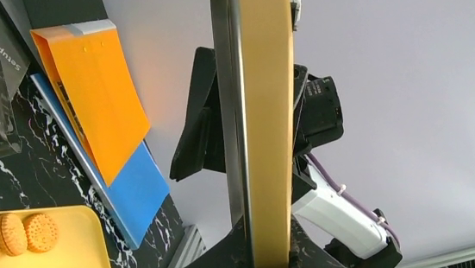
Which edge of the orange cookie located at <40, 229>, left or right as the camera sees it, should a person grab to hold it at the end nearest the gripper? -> right
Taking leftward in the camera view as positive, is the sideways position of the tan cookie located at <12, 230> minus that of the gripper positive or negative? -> positive
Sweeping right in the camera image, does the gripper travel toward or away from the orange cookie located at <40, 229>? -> away from
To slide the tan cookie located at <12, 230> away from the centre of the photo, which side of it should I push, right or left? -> right
